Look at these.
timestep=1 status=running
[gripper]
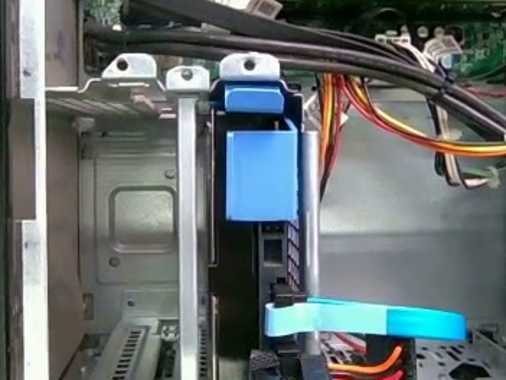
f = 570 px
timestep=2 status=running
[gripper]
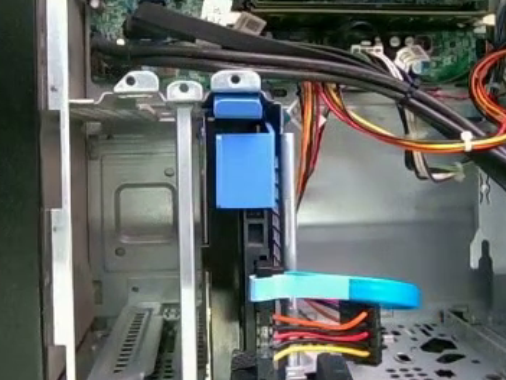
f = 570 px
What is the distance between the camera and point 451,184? 372 millimetres or so.
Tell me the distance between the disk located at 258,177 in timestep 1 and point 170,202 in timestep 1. Roughly 160 millimetres in a straight line.
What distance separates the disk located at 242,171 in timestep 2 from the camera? It's about 200 millimetres away.
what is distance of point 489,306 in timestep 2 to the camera 378 millimetres.
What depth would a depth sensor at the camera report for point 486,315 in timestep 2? Its depth is about 375 millimetres.
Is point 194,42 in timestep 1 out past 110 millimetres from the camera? Yes
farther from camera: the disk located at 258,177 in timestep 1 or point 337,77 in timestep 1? Point 337,77 in timestep 1.
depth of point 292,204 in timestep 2 I'd say 215 millimetres.
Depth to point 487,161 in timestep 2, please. 274 millimetres, roughly.
